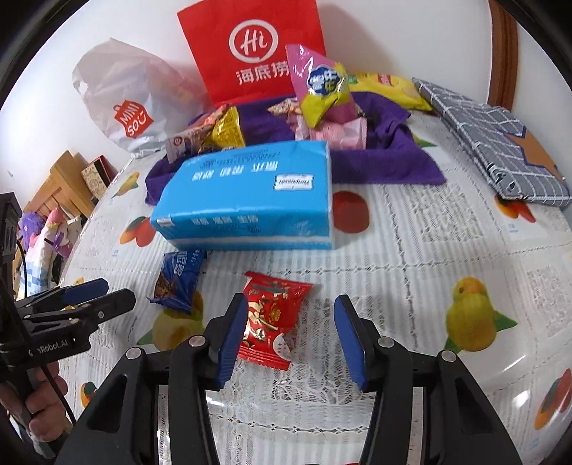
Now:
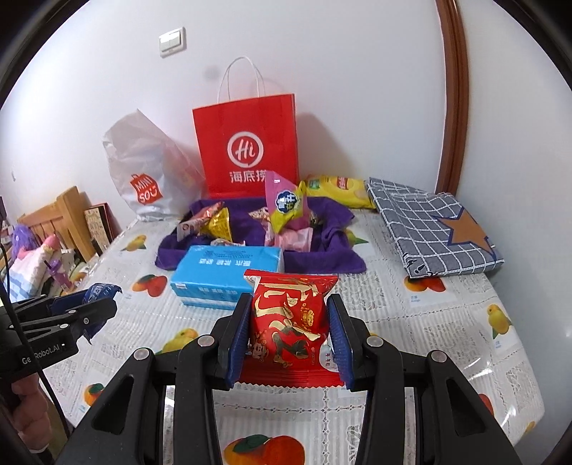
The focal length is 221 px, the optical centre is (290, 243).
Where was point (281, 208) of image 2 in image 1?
[318, 90]
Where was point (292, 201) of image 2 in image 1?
[334, 80]
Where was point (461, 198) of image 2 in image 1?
[519, 116]
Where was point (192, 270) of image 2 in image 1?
[181, 194]
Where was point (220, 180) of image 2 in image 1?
[225, 85]
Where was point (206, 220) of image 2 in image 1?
[208, 129]
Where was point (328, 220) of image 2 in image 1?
[381, 115]
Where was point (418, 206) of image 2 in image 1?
[478, 115]
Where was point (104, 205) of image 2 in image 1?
[100, 157]
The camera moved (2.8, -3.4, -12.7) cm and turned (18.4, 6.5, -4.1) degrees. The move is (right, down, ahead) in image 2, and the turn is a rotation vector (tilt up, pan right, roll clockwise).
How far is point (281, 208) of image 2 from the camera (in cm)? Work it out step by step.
Same point in image 1: (318, 90)
Lens distortion: too large to triangulate
Depth by eye: about 36.3 cm
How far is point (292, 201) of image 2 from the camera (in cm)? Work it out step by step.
Same point in image 1: (334, 80)
Lens distortion: too large to triangulate
Depth by eye: about 36.0 cm
